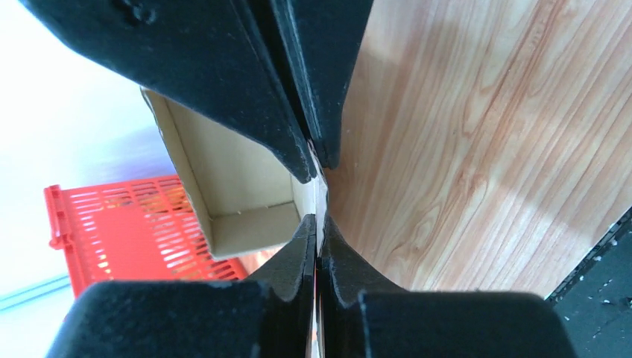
1. How far does point (128, 123) lie from the point of view of this shot? A rough figure will do.
69 cm
2. How much distance separates the camera from point (296, 85)? A rough figure will do.
7 cm
3. Out of point (326, 79) and point (382, 35), which one is the farther away?
Point (382, 35)
4. Find which of point (57, 303) and point (426, 115) lies farther from the camera.
Point (57, 303)
5. How far is point (574, 247) from me, looking through this camera? A rough figure will do.
15 cm
6. Can you estimate how far point (382, 35) is from point (574, 247)? A rough figure will do.
15 cm
7. How distant is point (57, 303) from point (426, 115)? A rough figure will do.
94 cm
